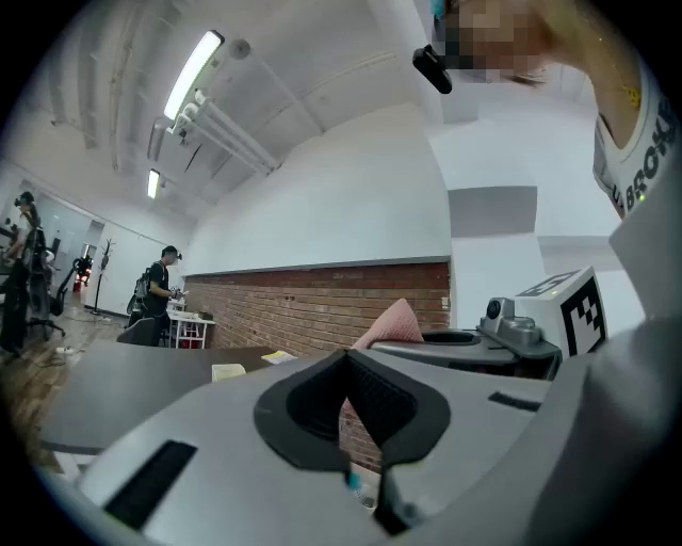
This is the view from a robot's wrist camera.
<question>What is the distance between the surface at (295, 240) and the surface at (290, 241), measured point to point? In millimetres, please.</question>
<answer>around 60 millimetres</answer>
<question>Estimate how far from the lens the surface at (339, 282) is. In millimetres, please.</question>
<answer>around 1091 millimetres</answer>
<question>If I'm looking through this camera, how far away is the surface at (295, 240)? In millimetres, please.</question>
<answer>around 1237 millimetres</answer>
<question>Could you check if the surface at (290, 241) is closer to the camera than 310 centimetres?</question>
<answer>yes</answer>
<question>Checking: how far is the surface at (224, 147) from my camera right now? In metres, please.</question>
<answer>around 1.385 metres</answer>
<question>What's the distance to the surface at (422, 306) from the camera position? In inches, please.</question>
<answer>around 31.6 inches</answer>
